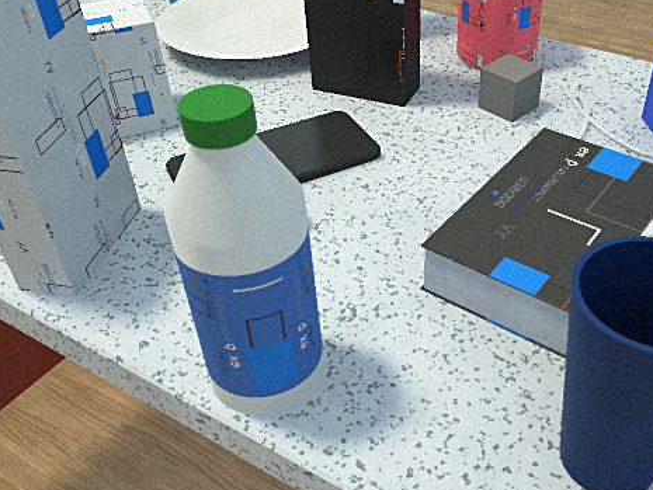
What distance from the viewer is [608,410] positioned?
0.930ft

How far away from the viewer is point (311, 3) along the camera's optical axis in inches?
23.31

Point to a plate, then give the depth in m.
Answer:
(238, 21), 0.756 m

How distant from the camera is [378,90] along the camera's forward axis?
61.4 cm

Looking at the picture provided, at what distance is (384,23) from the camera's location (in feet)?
1.878

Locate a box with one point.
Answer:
(24, 113)

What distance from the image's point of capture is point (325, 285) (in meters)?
0.453

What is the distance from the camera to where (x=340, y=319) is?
43.0 cm

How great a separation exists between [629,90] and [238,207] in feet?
1.460

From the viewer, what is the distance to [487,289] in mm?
406

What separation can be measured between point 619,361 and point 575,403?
0.049 metres

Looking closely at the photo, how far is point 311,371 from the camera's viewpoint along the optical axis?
0.380 meters

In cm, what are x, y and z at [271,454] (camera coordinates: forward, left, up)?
(37.1, 2.7, -10.6)

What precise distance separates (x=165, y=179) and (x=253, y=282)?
257 mm

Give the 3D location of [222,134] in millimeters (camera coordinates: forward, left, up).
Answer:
(292, 40, 44)
